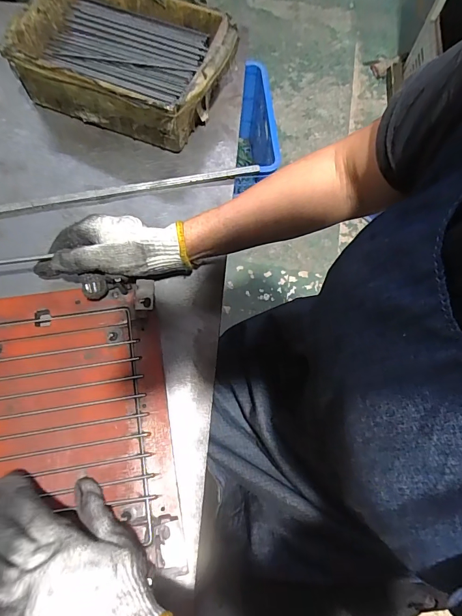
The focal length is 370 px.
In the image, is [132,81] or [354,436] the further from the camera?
[132,81]

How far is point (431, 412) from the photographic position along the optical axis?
0.196m

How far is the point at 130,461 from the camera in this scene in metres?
0.359

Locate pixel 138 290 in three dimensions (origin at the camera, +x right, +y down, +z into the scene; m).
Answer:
(-0.102, -0.018, 0.403)

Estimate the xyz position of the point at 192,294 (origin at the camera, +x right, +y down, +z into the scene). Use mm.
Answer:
(-46, -15, 442)

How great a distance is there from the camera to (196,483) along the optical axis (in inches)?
14.51

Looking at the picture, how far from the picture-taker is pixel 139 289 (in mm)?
404

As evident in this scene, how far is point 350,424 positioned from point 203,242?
236 millimetres

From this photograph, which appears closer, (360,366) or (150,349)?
(360,366)

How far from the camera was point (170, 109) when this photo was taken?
43.0 cm

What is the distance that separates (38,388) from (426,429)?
1.173 feet

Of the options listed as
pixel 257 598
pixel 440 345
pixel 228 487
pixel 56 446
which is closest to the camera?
pixel 440 345

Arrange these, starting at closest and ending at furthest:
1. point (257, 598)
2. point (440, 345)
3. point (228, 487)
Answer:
point (440, 345) < point (257, 598) < point (228, 487)

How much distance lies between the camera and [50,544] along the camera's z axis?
0.941 feet

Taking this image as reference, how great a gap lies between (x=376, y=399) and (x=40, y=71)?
0.519 m

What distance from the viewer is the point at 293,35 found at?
5.190 feet

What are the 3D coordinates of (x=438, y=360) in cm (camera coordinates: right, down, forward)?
(11.4, 2.9, 20.0)

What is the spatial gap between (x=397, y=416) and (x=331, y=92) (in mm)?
1609

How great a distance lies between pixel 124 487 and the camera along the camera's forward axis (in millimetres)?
349

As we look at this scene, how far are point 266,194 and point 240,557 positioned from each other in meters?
0.481

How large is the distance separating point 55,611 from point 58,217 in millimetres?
401

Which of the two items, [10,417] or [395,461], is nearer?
[395,461]

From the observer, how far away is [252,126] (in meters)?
1.302
